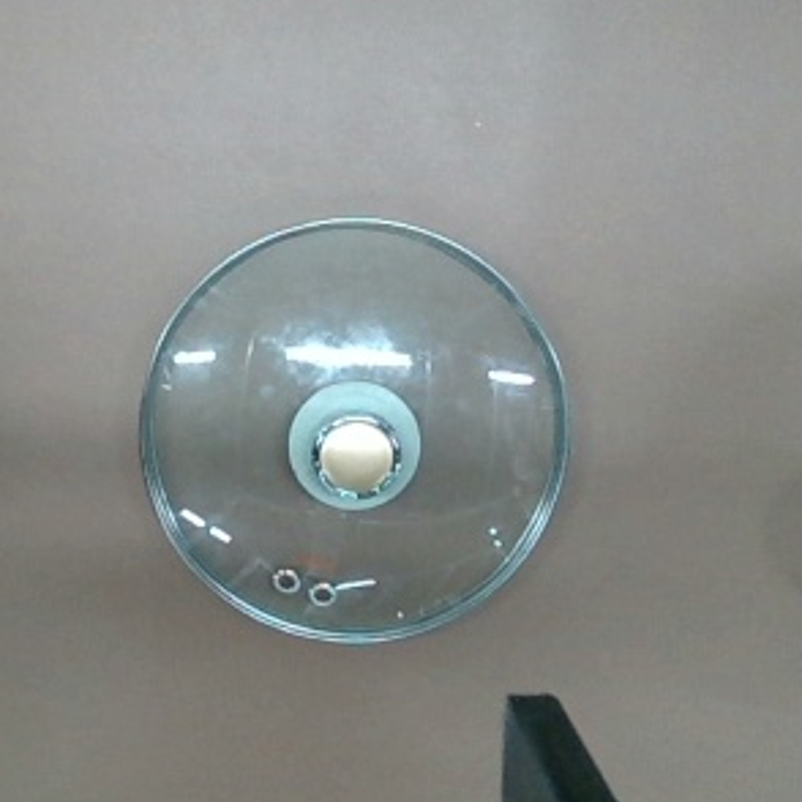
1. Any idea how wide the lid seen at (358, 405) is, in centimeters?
23.6
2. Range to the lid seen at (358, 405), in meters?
0.566
